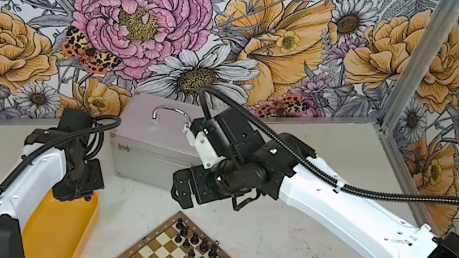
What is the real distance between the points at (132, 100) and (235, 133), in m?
0.504
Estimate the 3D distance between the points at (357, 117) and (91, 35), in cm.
81.7
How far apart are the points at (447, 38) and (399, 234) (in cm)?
78.3
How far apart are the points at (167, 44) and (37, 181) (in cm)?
61.8
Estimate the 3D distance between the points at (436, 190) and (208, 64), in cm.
65.7
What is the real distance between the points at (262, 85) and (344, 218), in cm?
73.8
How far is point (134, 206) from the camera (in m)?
1.072
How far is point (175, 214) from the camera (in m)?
1.040
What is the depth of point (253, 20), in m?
1.050
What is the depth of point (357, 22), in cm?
105.3
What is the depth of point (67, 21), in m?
1.051
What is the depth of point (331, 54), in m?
1.122
